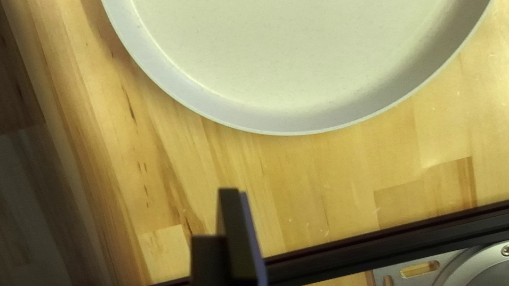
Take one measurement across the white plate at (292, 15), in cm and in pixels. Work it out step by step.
True size ≈ 22.5 cm
Opposite edges: (112, 23), (477, 23)
Apparent size = 477 - 112 = 365 px
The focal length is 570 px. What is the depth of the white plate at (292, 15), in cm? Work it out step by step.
Depth = focal length * true size / apparent size = 570 * 22.5 / 365 = 35.1 cm
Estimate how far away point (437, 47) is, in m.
0.361
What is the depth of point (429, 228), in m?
0.409
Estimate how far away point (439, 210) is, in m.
0.409
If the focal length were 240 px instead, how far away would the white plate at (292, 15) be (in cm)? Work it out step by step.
Depth = focal length * true size / apparent size = 240 * 22.5 / 365 = 14.8 cm
